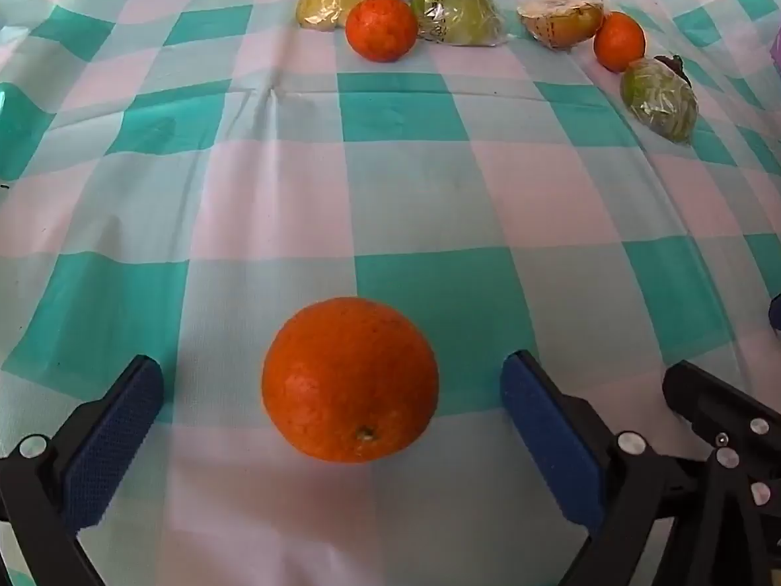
**In the real world, how wide is the orange at 349,380? A rough figure will do. Don't use digits.**
four centimetres

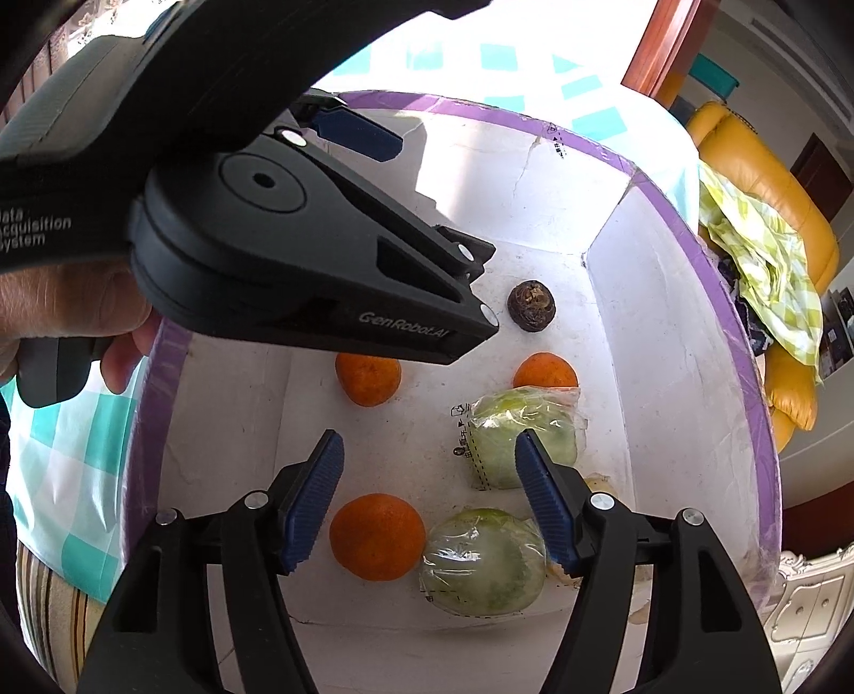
**In the real world, how wide is the dark brown wrinkled fruit at 530,307? A rough figure will do. Don't use digits.**
four centimetres

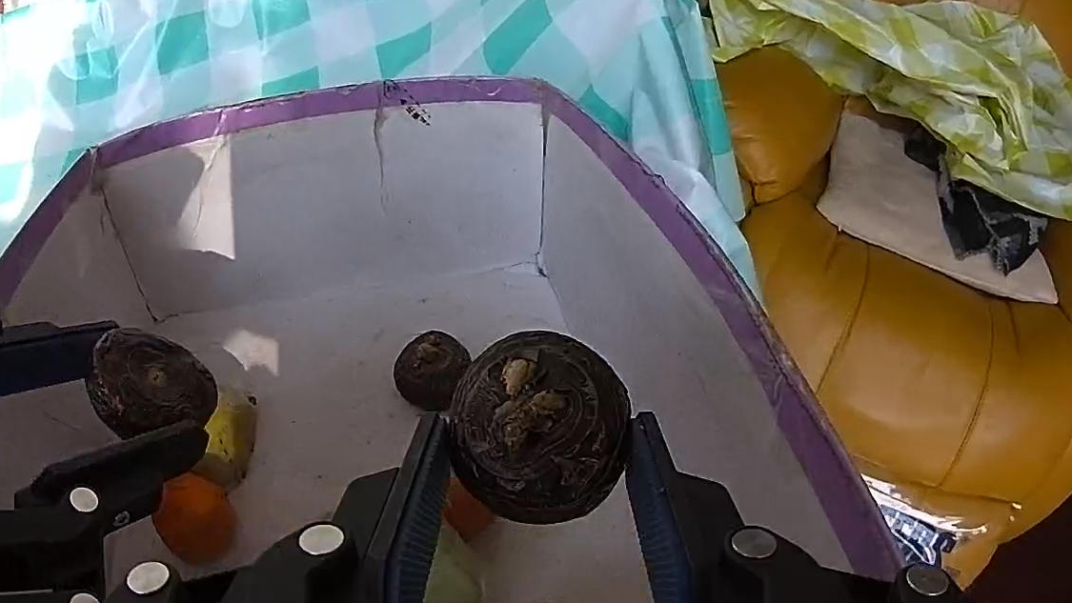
**In the real world, how wide is the round dark fruit at 537,427? A rough figure will do. Don't use digits.**
three centimetres

